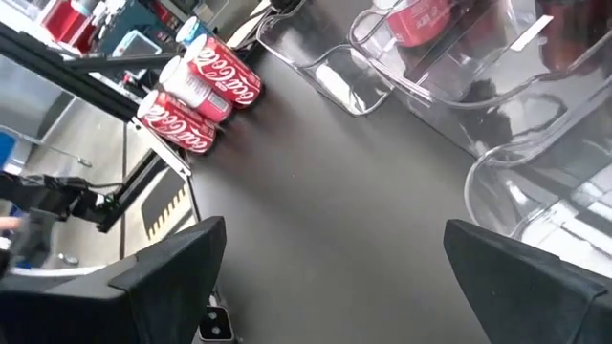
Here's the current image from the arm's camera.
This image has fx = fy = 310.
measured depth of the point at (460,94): 30.3 cm
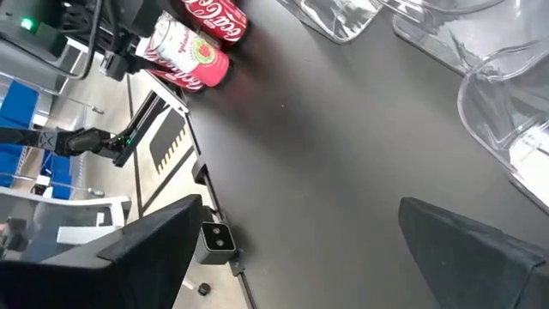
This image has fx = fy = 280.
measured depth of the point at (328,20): 34.4 cm
